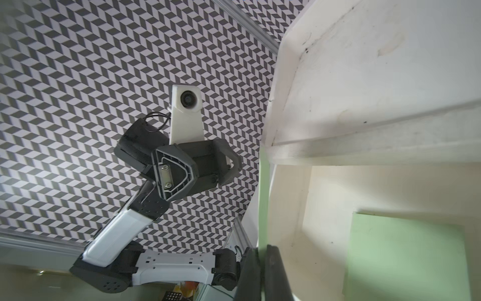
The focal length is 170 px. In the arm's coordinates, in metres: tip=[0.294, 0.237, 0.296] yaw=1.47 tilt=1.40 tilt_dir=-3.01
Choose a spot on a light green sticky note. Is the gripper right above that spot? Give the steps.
Light green sticky note: at (406, 256)
Going straight down, the gripper lands at: (362, 284)
Offset right in the picture ~ 0.039 m
Offset up in the picture ~ 0.009 m
Picture right, in the arm's axes = (cos(yaw), sin(yaw)) = (cos(1.47), sin(1.47)) = (0.101, 0.995)
Picture up, in the arm's axes = (-sin(yaw), cos(yaw)) = (-0.995, 0.101)
Move = offset right * picture right + offset up * picture up = 0.039 * (0.101, 0.995) + 0.009 * (-0.995, 0.101) = (-0.005, 0.040) m
Goal = tip + move = (0.294, 0.237) + (-0.005, 0.040) = (0.289, 0.277) m
Distance to move = sqrt((-0.005)**2 + 0.040**2) = 0.040 m
Lined up (within 0.02 m)? 0.040 >= 0.02, so no
